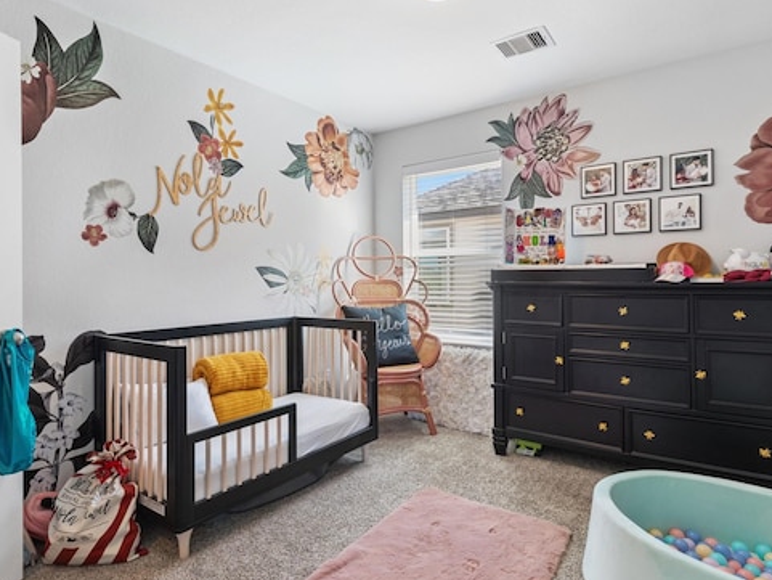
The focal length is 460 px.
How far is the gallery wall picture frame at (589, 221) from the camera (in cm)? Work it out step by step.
Opposite edges: (570, 218), (607, 218)
Actual size ≈ 25.3 cm
Size in pixels = 607 - 570 = 37 px
Distance = focal length · actual size / size in pixels = 460 · 25.3 / 37 = 314.5 cm
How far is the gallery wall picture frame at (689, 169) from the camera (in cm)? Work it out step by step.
Opposite edges: (669, 168), (714, 168)
Actual size ≈ 27.6 cm
Size in pixels = 714 - 669 = 45 px
Distance = focal length · actual size / size in pixels = 460 · 27.6 / 45 = 282.1 cm
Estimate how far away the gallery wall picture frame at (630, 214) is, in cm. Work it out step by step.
Opposite edges: (612, 216), (651, 216)
Actual size ≈ 25.5 cm
Size in pixels = 651 - 612 = 39 px
Distance = focal length · actual size / size in pixels = 460 · 25.5 / 39 = 300.8 cm
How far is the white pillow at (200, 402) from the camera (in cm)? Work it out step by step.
Opposite edges: (190, 381), (203, 429)
Actual size ≈ 24.1 cm
Size in pixels = √((203 - 190)² + (429 - 381)²) = 50 px
Distance = focal length · actual size / size in pixels = 460 · 24.1 / 50 = 221.7 cm
